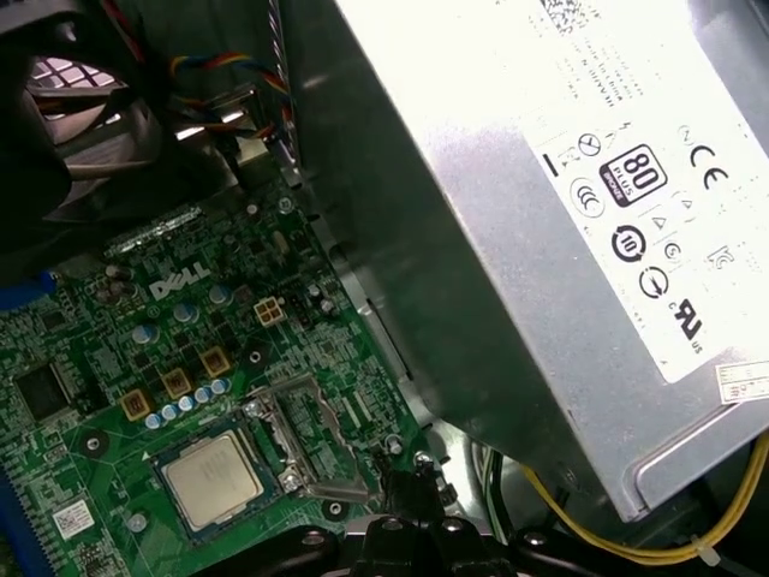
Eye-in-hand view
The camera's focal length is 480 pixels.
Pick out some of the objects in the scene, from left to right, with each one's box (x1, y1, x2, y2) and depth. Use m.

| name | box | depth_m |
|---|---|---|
| green motherboard | [0, 183, 424, 577] | 0.207 |
| black cooling fan | [0, 0, 219, 286] | 0.161 |
| multicolored wire | [169, 52, 288, 99] | 0.142 |
| multicolored wire | [174, 95, 276, 138] | 0.170 |
| yellow cable | [523, 432, 769, 566] | 0.155 |

